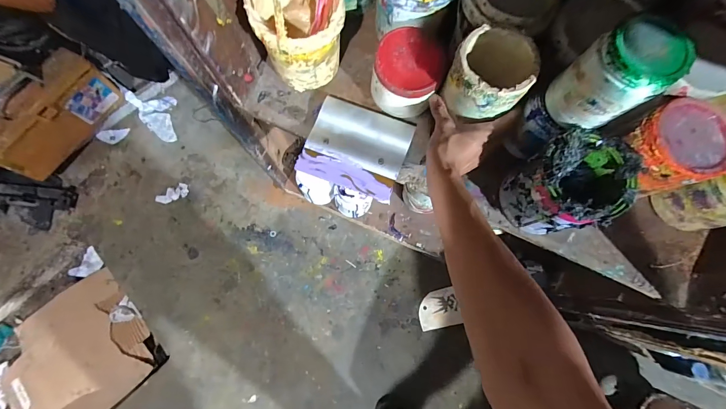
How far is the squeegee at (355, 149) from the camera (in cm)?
49.5
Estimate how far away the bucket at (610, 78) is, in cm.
34.8
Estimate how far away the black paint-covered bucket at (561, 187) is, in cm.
43.6
